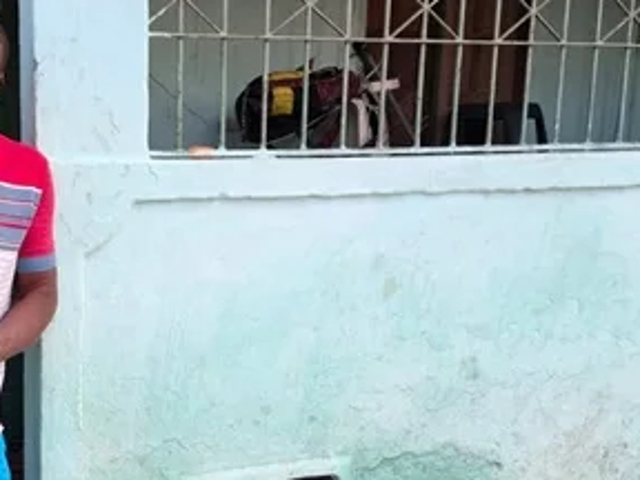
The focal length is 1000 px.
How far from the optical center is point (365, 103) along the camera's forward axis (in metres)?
3.52

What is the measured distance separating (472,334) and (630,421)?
0.75m

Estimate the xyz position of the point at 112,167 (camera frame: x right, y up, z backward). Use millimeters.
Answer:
(-528, 184, -2504)

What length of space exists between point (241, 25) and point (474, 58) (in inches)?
52.1

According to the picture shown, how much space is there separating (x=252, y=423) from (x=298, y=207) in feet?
2.05

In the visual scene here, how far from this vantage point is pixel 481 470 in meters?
3.24

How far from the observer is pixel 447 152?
306 centimetres

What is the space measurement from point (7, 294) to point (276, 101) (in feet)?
5.61

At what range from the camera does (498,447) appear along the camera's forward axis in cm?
326

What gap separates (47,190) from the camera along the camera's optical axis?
2.22 metres

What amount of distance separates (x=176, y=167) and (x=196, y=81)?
1.95m

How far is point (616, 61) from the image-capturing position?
5561 mm

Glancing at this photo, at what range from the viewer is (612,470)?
351cm

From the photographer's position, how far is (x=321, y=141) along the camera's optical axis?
3666 millimetres

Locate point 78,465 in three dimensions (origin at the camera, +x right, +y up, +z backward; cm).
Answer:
(-63, -60, -257)

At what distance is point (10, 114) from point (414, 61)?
2.01 meters

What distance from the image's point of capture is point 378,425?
3029 millimetres

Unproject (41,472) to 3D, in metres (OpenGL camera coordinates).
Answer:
(-0.72, -0.61, -2.52)
